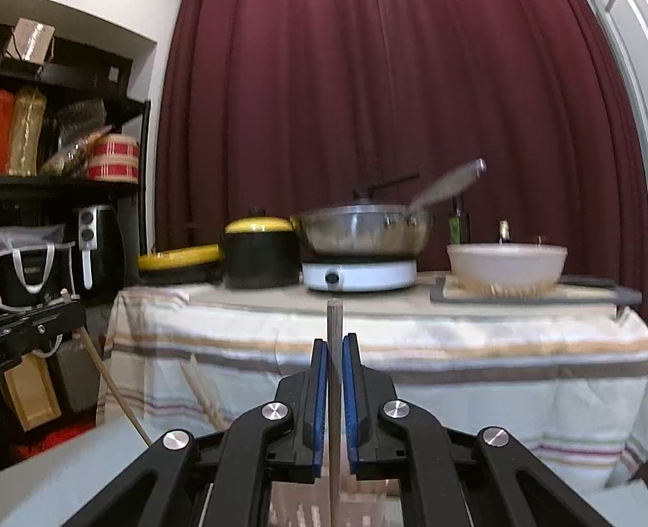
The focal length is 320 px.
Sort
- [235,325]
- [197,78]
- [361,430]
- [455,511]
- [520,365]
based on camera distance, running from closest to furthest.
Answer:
[455,511]
[361,430]
[520,365]
[235,325]
[197,78]

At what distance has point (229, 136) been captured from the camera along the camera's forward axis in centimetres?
112.3

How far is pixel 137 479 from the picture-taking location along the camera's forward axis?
5.0 centimetres

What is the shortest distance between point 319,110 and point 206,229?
0.619 metres

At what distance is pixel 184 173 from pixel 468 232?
1068mm

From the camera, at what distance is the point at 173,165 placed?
1.154 meters

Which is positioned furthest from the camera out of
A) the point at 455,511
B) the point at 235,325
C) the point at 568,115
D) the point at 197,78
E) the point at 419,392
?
the point at 197,78

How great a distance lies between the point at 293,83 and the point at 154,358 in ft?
3.295

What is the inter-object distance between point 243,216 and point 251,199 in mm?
67

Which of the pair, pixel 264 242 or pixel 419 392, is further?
pixel 264 242

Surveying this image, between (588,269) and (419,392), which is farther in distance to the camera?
(588,269)

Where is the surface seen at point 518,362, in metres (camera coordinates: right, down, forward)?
(0.266, 0.134, 0.363)

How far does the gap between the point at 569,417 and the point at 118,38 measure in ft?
6.172

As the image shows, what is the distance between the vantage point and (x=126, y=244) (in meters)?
1.072

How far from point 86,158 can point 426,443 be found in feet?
4.000

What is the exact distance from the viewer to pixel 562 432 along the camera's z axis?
0.325 metres

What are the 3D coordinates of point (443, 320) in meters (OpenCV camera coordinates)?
(0.187, 0.090, 0.472)

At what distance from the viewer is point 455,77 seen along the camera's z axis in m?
0.801

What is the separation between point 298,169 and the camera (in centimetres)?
107.4

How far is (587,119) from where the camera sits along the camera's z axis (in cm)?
57.6

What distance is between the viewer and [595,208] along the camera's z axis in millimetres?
621

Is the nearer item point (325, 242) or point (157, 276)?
point (325, 242)

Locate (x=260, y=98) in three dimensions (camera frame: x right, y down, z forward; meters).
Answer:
(-0.242, -0.618, 1.065)
